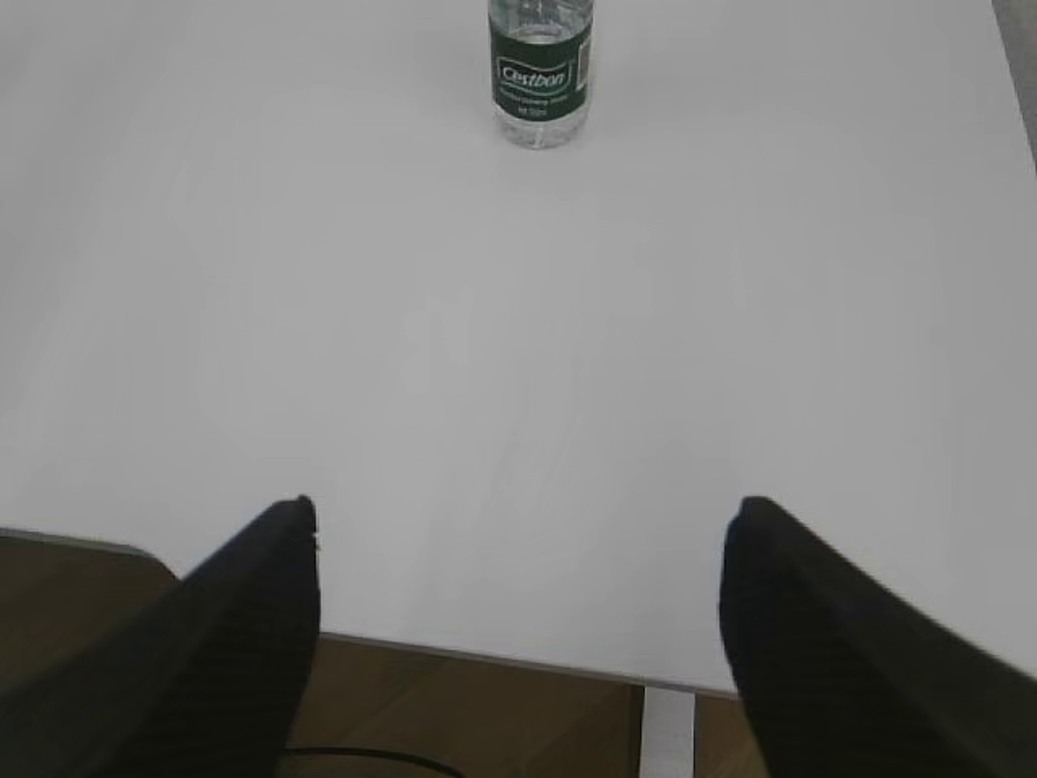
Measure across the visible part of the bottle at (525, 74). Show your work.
Physical span ≈ 5.7 cm
Edges: (490, 74), (590, 74)
Apparent span = 590 - 490 = 100 px
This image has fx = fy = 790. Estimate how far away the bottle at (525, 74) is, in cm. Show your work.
Distance from the camera = focal length · physical span / apparent span = 790 · 5.7 / 100 = 45.0 cm
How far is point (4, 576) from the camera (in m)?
1.094
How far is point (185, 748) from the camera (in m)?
0.076
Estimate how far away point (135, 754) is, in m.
0.066
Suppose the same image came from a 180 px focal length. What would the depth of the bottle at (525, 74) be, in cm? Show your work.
Distance from the camera = focal length · physical span / apparent span = 180 · 5.7 / 100 = 10.3 cm
